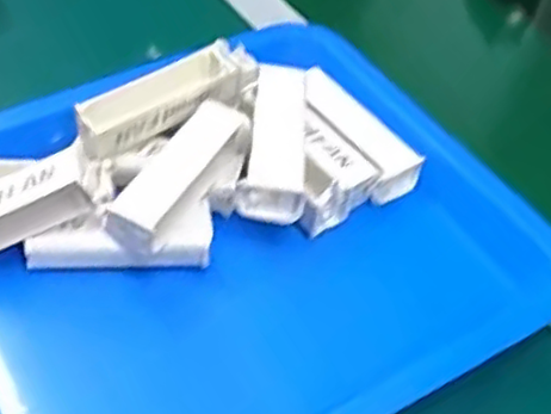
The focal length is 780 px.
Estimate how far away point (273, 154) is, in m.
0.44
